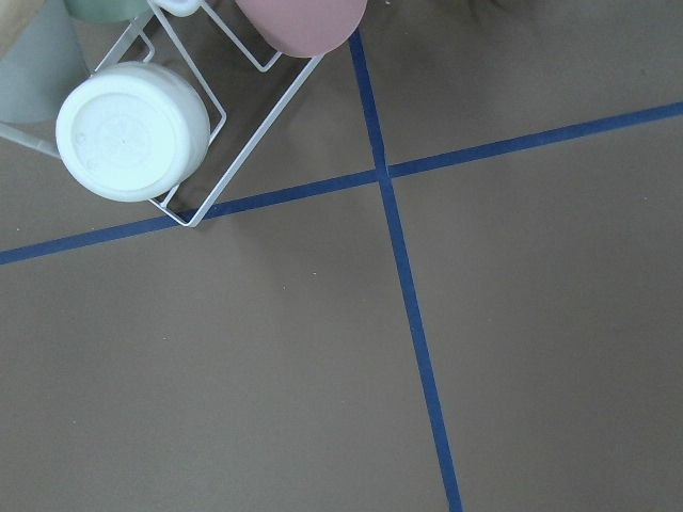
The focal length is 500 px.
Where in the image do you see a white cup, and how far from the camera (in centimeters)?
(132, 130), 22.5 centimeters

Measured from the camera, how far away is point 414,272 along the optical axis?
0.376 meters

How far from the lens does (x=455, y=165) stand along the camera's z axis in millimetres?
374

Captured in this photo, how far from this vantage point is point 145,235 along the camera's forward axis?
1.266 feet

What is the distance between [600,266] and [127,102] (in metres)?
0.332

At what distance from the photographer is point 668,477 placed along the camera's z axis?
1.207ft

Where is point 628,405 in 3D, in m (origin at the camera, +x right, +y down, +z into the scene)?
(0.213, 0.110, 0.369)

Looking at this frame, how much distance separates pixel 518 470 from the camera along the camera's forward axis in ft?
1.223

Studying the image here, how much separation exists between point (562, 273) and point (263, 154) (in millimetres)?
244

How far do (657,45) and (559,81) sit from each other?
77mm

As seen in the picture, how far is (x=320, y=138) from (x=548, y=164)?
17.2 cm

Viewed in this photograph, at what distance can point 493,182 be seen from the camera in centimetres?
37.3

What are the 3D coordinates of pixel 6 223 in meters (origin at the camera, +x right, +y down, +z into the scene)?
(-0.265, -0.028, 0.391)

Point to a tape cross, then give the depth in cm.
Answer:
(381, 173), 37.7 cm

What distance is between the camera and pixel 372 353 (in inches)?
14.87

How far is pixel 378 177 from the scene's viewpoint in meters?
0.377
